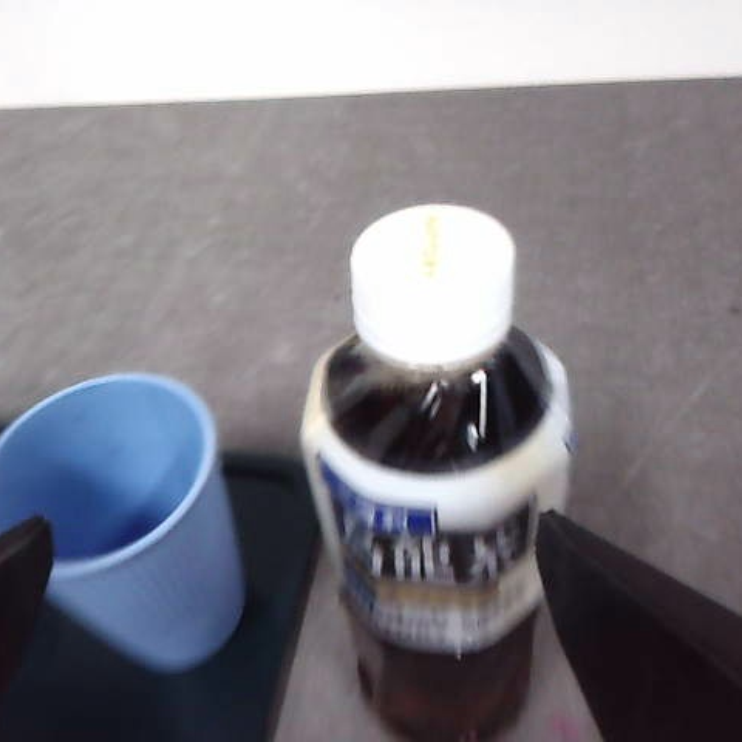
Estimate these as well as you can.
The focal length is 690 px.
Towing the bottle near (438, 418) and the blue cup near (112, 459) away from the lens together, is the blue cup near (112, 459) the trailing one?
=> No
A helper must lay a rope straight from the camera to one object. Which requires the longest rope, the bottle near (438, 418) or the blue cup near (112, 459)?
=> The blue cup
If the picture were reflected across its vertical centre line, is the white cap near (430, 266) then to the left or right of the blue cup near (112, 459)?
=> Left
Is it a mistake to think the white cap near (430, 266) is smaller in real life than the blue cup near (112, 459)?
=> No
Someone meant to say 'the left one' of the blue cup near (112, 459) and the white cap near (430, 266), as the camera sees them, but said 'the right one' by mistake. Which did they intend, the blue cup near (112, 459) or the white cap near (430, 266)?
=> The blue cup
